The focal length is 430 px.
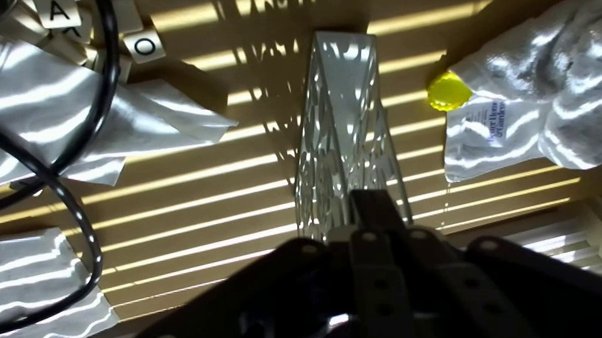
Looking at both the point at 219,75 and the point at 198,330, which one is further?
the point at 219,75

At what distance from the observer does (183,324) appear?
0.300ft

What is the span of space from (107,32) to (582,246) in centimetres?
52.9

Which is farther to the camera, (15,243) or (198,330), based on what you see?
(15,243)

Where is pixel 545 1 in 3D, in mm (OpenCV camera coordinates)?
(166, -114, 295)

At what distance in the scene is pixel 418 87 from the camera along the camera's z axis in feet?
1.055

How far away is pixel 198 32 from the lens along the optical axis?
25.5cm

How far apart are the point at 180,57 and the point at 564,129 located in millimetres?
292

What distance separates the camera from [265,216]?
0.386 meters

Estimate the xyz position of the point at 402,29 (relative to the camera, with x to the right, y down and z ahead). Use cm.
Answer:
(6.7, -9.3, 28.5)

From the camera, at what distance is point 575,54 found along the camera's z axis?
0.289 m

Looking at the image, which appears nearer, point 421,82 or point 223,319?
point 223,319

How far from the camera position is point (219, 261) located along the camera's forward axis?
1.372 ft

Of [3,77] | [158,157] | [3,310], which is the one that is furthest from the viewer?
[3,310]

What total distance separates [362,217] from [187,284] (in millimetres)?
337

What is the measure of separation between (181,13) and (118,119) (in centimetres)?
7.9

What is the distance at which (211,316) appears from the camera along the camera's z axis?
0.094 m

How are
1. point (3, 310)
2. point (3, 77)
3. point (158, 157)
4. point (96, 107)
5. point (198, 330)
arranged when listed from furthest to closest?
point (3, 310) → point (158, 157) → point (96, 107) → point (3, 77) → point (198, 330)

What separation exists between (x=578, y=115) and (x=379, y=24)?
0.175m

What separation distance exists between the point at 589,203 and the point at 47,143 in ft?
1.755

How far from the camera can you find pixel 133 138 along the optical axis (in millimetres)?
280

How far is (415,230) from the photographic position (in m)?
0.132

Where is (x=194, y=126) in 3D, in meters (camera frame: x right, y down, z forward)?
(-0.071, -0.029, 0.285)
